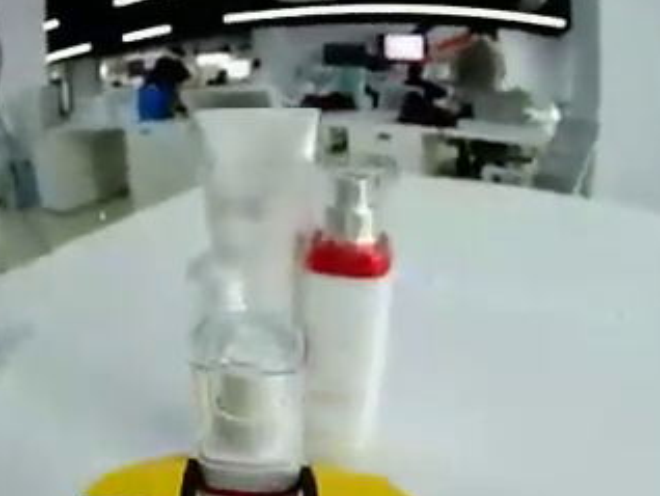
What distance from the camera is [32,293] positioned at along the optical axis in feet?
1.313

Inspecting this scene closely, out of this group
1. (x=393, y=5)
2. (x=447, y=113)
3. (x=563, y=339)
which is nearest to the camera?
(x=563, y=339)

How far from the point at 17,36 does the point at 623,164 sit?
181.82 inches

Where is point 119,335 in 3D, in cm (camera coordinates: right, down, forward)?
(-17.9, 7.5, 34.2)

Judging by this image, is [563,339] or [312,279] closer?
[312,279]

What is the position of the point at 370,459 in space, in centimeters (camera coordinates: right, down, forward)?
(2.7, 12.1, 23.3)

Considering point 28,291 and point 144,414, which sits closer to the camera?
point 144,414

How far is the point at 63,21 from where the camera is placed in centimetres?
341.9

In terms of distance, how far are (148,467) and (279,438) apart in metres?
0.032

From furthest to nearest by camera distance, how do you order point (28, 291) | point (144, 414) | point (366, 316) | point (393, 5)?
point (393, 5) → point (28, 291) → point (144, 414) → point (366, 316)

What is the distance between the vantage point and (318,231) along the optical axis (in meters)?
0.195

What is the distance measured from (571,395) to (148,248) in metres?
0.502

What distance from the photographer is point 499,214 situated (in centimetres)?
70.8

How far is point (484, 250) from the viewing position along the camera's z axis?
0.547 meters

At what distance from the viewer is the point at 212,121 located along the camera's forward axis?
0.637 ft

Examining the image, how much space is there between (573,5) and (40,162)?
13.342ft

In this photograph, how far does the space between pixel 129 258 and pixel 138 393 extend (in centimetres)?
26.9

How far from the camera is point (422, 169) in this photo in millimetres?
2250

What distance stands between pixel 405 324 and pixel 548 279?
0.694 ft

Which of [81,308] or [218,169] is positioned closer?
[218,169]

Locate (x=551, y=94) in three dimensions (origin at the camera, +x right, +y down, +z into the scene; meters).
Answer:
(2.309, -1.541, 3.905)

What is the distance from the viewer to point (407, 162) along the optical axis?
223.7 centimetres

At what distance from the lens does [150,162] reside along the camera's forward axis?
256.5 centimetres
